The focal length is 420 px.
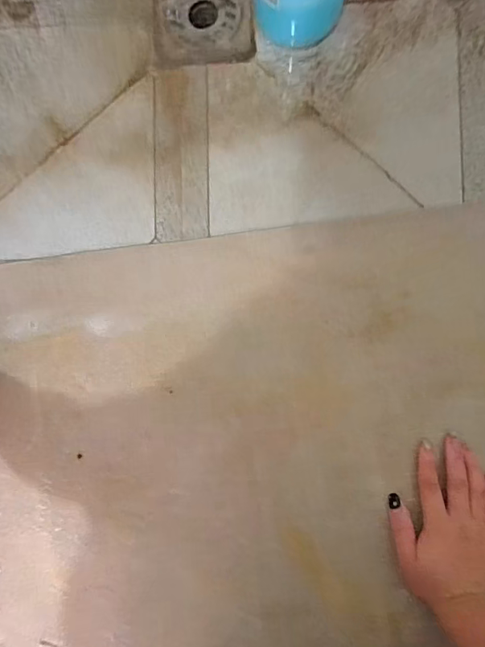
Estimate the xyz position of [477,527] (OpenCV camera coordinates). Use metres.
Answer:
(0.207, 0.180, 0.360)

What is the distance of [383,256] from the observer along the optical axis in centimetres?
42.3

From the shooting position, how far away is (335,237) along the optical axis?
423mm

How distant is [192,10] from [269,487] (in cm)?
49.0

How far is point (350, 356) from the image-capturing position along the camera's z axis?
1.339ft

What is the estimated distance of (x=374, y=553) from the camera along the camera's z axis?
1.227ft

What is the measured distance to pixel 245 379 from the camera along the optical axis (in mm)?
409

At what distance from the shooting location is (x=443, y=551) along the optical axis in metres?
0.354

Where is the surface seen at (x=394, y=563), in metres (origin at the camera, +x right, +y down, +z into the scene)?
(0.137, 0.218, 0.367)

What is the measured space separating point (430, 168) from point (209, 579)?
0.451 m

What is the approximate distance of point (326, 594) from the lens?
1.227ft

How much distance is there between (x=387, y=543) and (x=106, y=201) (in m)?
0.430

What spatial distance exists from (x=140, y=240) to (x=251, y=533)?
1.009 feet

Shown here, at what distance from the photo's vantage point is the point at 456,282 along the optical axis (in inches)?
16.43

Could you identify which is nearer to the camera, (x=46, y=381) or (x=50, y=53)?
(x=46, y=381)

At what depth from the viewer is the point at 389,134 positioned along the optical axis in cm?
43.7

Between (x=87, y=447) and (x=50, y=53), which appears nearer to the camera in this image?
(x=87, y=447)

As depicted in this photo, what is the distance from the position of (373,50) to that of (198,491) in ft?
1.527

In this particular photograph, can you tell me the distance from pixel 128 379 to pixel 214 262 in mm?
142

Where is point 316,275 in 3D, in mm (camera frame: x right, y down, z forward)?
(71, -45, 418)
